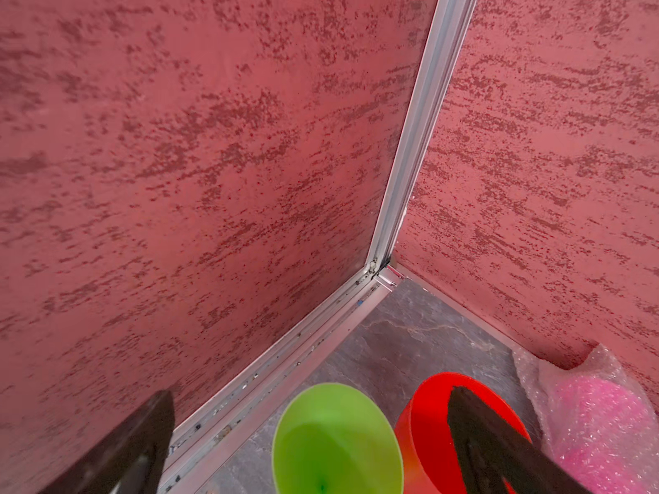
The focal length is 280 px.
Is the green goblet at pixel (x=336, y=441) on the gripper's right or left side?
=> I'm going with right.
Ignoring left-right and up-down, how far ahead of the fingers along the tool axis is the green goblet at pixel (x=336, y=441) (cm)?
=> Approx. 8.0 cm.
